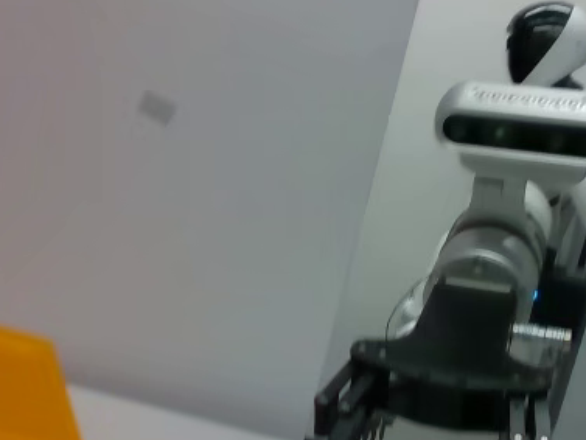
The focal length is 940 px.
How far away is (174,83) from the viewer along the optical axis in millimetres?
845

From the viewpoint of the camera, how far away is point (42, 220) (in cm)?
86.8

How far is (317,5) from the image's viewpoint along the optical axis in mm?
831

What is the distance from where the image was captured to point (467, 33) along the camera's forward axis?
8.298 feet

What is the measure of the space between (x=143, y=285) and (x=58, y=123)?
160mm

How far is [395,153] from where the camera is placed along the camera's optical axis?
2.583m

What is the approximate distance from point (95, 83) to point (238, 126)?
129 mm

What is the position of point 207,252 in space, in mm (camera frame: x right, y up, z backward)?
(-77, -30, -862)

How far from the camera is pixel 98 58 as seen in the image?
84.7cm

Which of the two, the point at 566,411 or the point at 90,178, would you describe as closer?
the point at 90,178

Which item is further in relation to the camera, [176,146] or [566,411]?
[566,411]

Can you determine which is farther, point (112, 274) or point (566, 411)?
point (566, 411)

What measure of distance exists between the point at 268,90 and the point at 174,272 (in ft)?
0.605

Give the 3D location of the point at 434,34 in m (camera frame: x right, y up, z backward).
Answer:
(0.378, 0.494, -2.542)

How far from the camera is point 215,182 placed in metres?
0.854

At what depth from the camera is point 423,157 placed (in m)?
2.574

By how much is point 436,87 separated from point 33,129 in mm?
1823

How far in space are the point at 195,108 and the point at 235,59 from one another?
0.055m

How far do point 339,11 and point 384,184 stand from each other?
1779 mm

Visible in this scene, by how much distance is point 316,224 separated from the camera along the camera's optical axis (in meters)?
0.854

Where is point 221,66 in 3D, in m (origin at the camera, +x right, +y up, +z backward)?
(-0.062, 0.134, -0.841)
